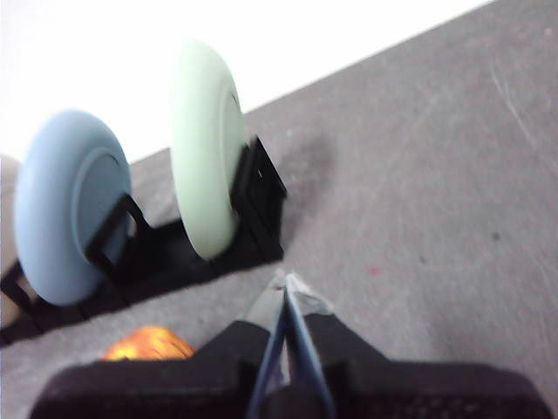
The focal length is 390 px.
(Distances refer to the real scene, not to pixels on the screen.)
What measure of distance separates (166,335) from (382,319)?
0.147 metres

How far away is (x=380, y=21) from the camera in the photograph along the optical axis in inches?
27.00

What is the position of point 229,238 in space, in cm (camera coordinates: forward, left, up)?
(35.7, 5.1, -2.8)

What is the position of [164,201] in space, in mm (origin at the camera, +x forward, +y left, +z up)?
(604, 187, 11)

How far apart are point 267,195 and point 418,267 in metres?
0.168

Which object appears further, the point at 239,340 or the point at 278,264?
the point at 278,264

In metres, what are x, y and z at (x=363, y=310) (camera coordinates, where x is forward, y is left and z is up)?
(0.284, -0.056, -0.074)

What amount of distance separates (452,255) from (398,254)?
41mm

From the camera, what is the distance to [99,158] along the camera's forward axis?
1.311 feet

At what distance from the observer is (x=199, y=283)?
15.46 inches

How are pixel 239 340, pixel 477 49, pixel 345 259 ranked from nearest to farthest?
1. pixel 239 340
2. pixel 345 259
3. pixel 477 49

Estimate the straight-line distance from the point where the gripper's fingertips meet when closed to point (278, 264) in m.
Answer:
0.235

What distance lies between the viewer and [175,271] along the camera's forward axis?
0.391m

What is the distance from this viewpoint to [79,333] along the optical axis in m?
0.417

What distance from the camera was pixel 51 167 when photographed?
1.093 ft

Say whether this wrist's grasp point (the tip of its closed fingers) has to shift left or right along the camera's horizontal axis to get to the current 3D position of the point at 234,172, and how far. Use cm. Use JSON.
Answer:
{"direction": "left", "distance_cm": 4.7}

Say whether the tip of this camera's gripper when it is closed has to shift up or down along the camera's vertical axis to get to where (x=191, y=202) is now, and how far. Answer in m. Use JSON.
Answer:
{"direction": "up", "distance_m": 0.030}

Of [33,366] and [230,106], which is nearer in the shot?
[230,106]

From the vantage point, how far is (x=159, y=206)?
1.962 feet

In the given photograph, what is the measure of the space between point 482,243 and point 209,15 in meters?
0.601

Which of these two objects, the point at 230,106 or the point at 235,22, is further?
the point at 235,22

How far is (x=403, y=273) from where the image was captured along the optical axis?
0.295 m

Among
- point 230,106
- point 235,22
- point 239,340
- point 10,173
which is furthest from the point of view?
point 235,22

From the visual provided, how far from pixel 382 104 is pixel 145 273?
1.227 feet

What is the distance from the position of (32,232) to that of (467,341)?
0.332 meters

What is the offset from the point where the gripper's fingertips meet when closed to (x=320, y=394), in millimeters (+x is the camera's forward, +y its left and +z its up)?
(-58, -7, -10)

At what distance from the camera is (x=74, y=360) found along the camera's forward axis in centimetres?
38.3
